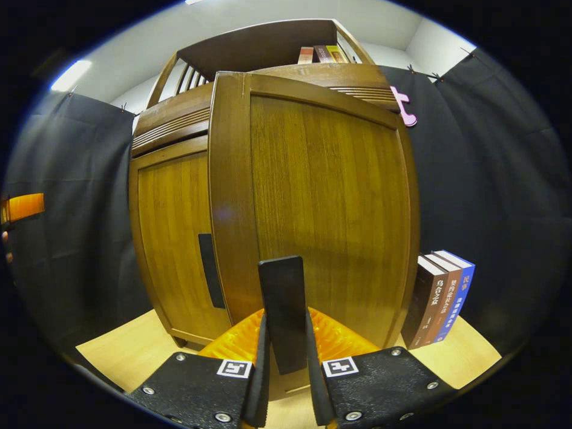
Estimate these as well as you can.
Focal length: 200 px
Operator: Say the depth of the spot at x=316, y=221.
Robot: 18.8cm
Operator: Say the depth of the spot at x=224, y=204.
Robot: 15.4cm
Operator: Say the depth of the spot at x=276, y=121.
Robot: 17.0cm
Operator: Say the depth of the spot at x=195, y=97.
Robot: 31.0cm
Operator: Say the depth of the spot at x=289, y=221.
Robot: 17.8cm
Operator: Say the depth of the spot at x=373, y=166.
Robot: 21.6cm
